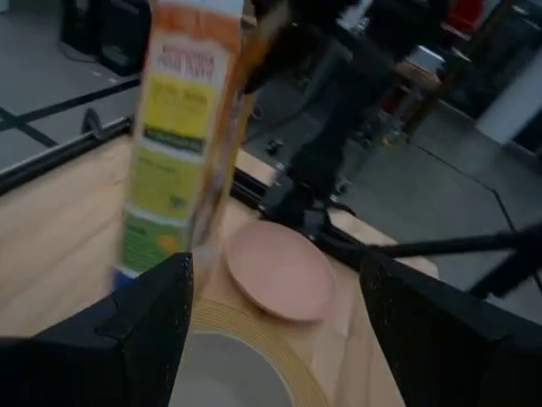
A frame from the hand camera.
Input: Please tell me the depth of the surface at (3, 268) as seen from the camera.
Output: About 404 mm.
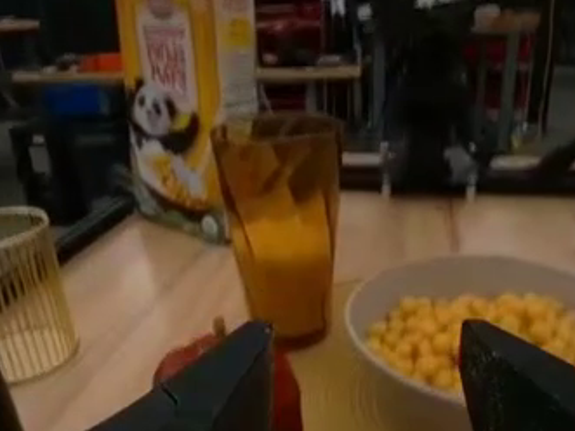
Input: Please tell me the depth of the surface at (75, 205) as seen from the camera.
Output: About 3125 mm.
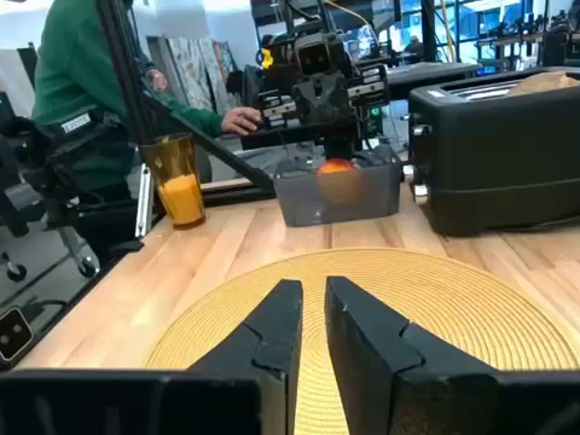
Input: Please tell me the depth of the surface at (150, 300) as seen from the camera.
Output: About 465 mm.
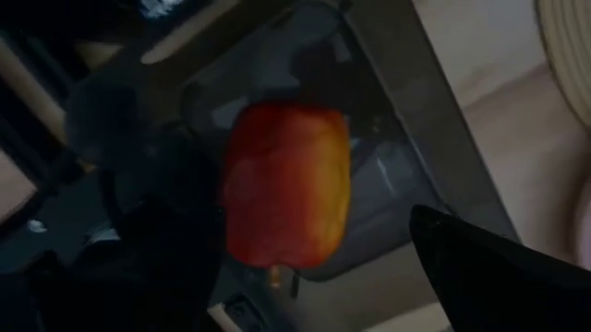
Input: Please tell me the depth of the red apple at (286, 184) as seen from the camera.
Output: About 140 mm.
